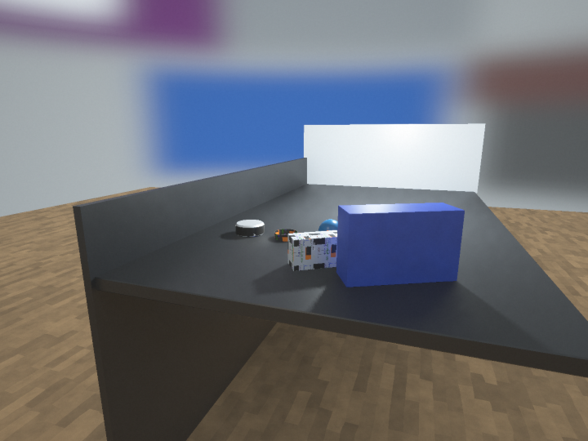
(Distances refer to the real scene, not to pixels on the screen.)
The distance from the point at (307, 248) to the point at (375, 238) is 0.160 m.
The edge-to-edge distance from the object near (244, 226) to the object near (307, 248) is 0.236 m.
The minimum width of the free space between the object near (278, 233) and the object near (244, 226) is 0.041 m.
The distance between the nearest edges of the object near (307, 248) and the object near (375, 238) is 0.029 m.
